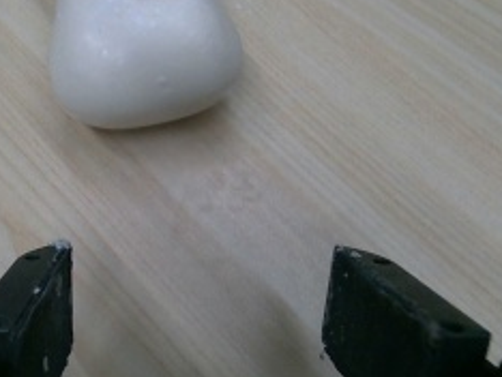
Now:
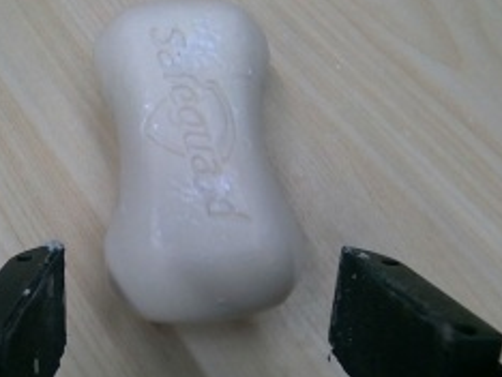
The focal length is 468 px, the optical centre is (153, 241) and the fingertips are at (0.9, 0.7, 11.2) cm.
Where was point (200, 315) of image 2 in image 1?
[146, 104]
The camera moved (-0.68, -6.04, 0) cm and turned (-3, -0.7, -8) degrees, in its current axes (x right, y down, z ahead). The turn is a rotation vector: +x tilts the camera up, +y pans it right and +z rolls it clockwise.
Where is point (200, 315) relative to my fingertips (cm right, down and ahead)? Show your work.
Match in image 1: (146, 104)
Lens distortion: small
Without the rotation = (146, 104) rotated by (3, 0.7, 8) degrees = (173, 78)
Parallax in y = 78 - 315 = -237 px
Pixels from centre = 78 - 241 = -163 px
Depth = (focal length * move down - pixels from centre * move ahead) / parallax = (468 * (-6.04) - (-163) * 0) / (-237) = (-2826.72 - 0) / (-237) = -2826.72 / (-237) = 11.9 cm
Right of the camera = (x - centre x) * depth / focal length = (200 - 153) * 11.9 / 468 = 1.2 cm
Down from the camera = (y - centre y) * depth / focal length = (315 - 241) * 11.9 / 468 = 1.9 cm
Offset = (right, down, depth) - fingertips = (1.2, 1.9, 11.9) - (0.9, 0.7, 11.2) = (0.3, 1.2, 0.7) cm
Would closing now pinch that exact spot? maybe
